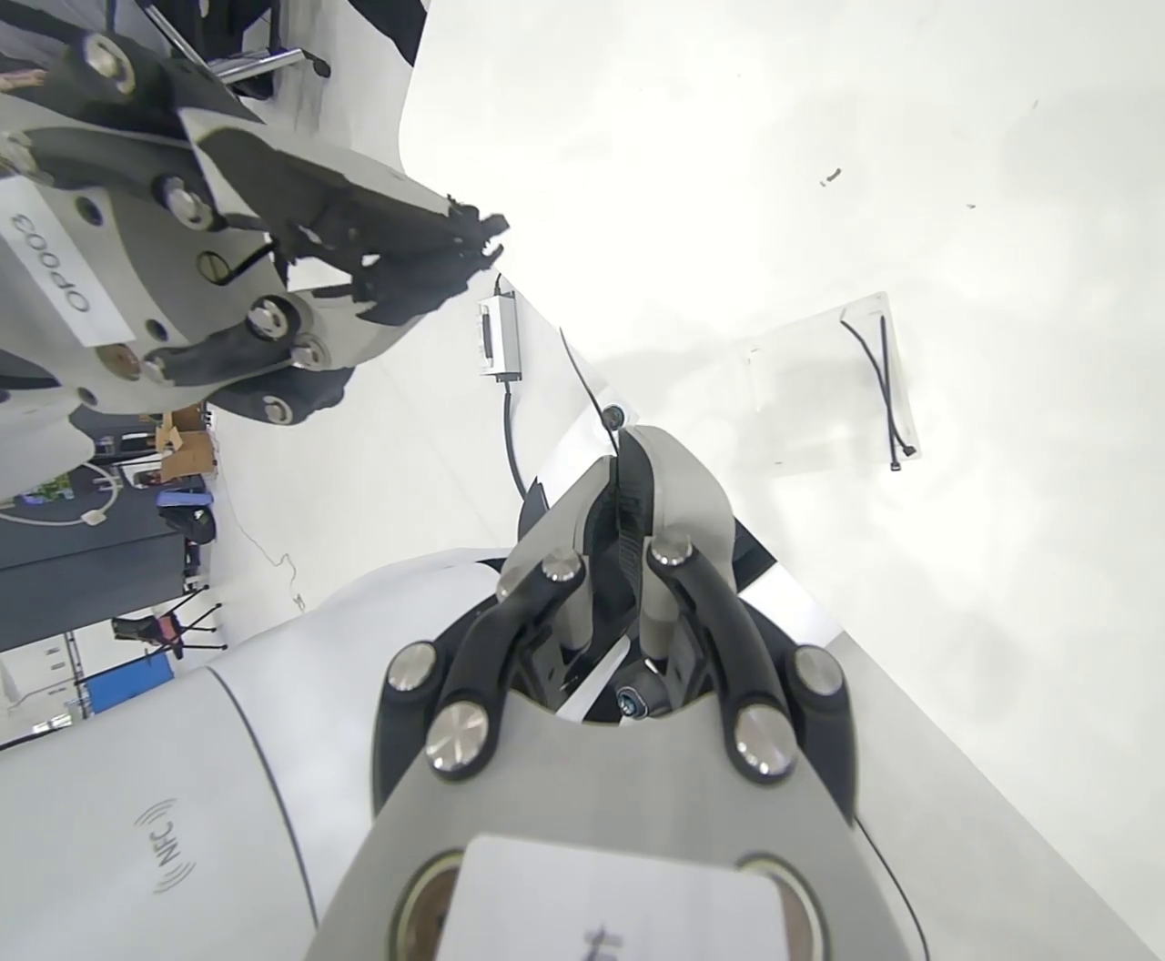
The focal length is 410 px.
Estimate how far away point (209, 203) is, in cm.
8.6
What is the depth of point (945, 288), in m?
0.233
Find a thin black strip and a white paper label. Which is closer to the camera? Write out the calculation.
Thin black strip: pixel (207, 665), depth: about 27.8 cm
White paper label: pixel (523, 899), depth: about 4.5 cm
Depths: 4.5 < 27.8
Closer to the camera: white paper label
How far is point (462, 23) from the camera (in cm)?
40.7
